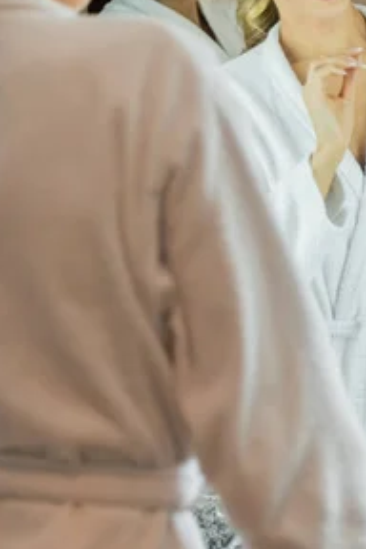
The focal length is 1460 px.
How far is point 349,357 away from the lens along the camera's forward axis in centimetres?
157

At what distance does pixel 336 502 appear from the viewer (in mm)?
970

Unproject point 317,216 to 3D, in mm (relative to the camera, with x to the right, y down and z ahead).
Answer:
(144, -62, 1566)

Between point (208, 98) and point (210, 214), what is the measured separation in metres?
0.08

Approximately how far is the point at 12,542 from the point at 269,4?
0.77 m

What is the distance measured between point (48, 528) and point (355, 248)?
666 millimetres

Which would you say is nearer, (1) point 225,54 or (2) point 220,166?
(2) point 220,166

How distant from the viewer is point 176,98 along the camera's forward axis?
93 cm

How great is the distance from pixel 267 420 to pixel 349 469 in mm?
74

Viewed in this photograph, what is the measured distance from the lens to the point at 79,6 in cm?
110

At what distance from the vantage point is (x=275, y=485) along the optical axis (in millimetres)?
949

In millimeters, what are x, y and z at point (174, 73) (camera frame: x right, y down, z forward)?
(-5, -128, 931)

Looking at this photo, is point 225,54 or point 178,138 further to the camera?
point 225,54

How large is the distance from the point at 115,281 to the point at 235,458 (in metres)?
0.14

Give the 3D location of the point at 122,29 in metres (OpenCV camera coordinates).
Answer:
(-0.04, -0.16, 0.94)

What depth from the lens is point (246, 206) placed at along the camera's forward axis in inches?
37.3

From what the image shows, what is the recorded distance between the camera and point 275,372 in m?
0.96

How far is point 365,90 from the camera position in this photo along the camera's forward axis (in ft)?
5.13

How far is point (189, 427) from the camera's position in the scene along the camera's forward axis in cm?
97

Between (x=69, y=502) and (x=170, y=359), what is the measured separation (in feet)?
0.40

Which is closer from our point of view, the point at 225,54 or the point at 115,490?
the point at 115,490
